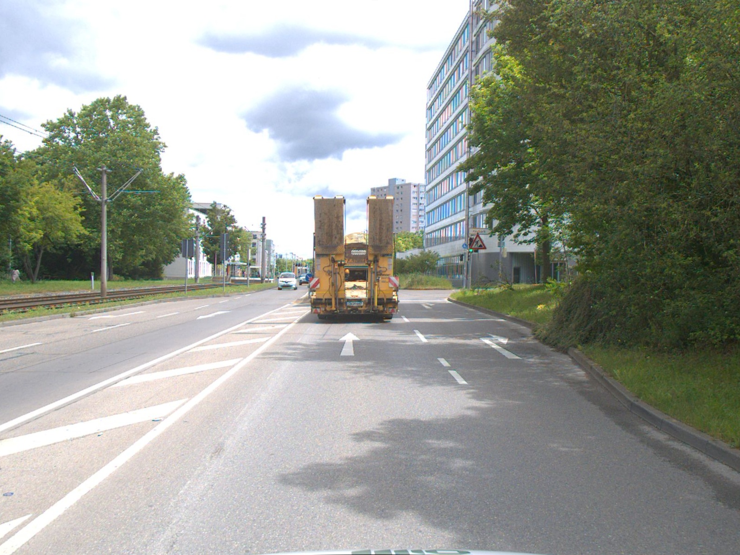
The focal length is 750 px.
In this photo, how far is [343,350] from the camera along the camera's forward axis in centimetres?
1371

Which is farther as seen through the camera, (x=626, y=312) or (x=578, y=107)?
(x=626, y=312)

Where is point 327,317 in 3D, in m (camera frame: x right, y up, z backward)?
(-1.29, -1.15, -22.41)

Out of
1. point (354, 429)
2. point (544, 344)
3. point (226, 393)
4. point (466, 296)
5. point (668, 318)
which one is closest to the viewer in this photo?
point (354, 429)

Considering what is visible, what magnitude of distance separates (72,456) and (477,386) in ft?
17.8

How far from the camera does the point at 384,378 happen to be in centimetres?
1051

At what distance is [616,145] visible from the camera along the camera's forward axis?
11.0 m

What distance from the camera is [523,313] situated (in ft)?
69.9

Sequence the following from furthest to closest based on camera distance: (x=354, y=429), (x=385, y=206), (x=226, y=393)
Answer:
(x=385, y=206) → (x=226, y=393) → (x=354, y=429)

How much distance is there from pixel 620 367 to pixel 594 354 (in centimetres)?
190

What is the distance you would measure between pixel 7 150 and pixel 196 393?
127ft

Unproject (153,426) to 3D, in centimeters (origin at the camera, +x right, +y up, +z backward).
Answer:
(-211, -138, -727)

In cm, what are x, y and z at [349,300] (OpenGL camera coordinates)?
(-59, -63, -2137)

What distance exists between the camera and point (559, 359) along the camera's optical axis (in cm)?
1301

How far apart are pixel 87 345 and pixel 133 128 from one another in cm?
6497

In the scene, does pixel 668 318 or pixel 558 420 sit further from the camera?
pixel 668 318

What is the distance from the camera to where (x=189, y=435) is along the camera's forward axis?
6849mm

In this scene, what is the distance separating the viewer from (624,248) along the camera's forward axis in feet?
41.2

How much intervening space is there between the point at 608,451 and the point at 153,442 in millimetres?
4010

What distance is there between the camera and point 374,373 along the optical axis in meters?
10.9

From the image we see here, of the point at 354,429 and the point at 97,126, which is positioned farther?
the point at 97,126

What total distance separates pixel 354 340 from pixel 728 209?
8.00 m

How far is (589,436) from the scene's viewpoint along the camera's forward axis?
7105mm
